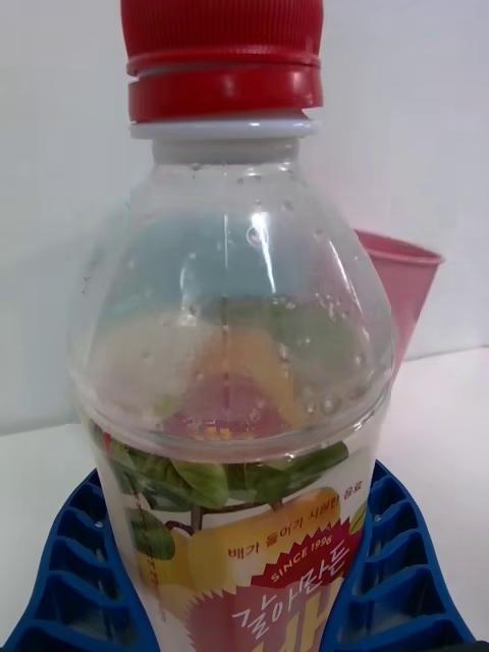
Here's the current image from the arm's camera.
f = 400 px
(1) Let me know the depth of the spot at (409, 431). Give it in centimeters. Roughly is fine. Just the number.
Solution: 51
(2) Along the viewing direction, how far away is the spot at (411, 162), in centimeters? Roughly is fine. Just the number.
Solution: 51
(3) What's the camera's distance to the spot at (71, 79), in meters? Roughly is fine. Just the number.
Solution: 0.30
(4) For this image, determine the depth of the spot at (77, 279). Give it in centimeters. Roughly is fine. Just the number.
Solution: 36
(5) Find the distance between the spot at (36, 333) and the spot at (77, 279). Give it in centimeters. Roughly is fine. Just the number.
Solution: 6
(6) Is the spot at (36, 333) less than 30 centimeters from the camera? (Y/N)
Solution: N.
